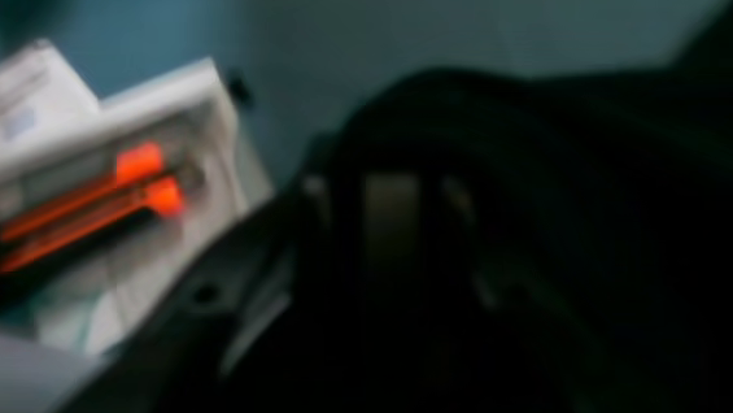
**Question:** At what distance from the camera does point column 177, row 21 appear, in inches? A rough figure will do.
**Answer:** 15 inches from the camera.

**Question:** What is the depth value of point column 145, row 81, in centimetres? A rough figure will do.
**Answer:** Approximately 36 centimetres.

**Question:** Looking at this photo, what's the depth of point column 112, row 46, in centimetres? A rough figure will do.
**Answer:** Close to 37 centimetres.

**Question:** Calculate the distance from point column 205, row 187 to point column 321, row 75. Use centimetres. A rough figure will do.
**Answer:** They're about 8 centimetres apart.

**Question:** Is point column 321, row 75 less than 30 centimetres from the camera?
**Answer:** No

